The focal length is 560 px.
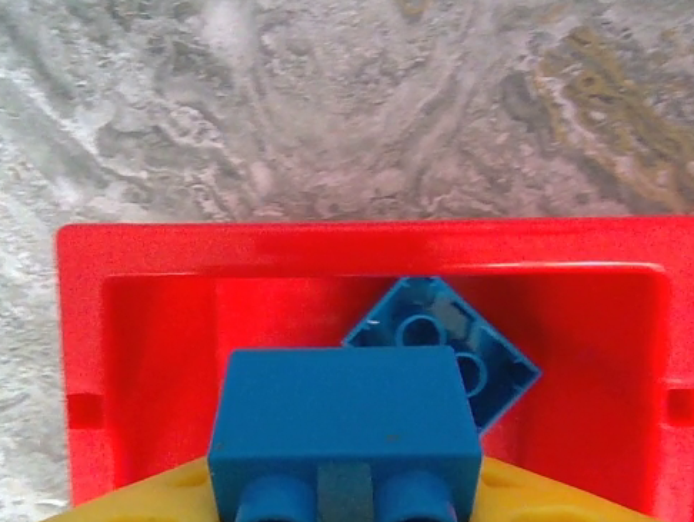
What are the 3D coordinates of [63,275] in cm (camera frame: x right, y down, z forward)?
(-5.2, 0.3, 10.1)

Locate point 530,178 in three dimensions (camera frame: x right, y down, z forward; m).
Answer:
(0.057, -0.026, 0.177)

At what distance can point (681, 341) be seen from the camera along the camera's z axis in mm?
103

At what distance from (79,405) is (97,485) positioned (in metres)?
0.017

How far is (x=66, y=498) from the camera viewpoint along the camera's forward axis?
18.7 centimetres

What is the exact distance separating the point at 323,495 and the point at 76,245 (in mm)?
65

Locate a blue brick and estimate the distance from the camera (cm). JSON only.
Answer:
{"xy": [344, 425], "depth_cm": 7.0}

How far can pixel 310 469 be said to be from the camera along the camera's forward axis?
67mm

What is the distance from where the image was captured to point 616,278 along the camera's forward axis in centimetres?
12.0

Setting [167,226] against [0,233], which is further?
[0,233]

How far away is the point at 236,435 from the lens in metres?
0.069

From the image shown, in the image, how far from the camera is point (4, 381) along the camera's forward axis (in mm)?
183

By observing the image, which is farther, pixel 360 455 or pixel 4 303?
pixel 4 303

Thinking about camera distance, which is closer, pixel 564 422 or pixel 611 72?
pixel 564 422

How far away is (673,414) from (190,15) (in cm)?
16.6

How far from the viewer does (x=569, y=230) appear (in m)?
0.102

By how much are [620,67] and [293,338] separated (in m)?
0.132

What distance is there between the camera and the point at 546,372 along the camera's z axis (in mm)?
165
